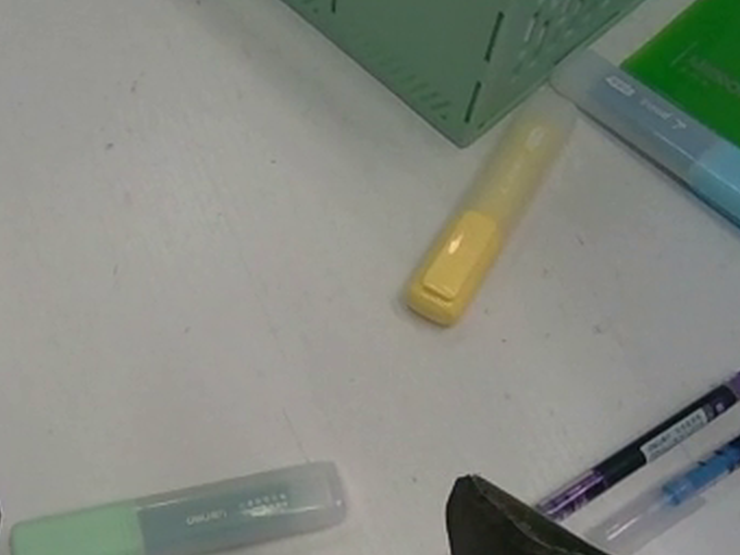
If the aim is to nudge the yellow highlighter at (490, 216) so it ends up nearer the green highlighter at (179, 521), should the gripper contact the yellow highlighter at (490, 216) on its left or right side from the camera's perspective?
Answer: right
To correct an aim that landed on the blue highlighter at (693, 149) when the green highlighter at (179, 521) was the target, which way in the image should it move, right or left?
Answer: left
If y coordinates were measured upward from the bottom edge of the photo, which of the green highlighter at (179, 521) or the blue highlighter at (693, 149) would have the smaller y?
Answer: the green highlighter
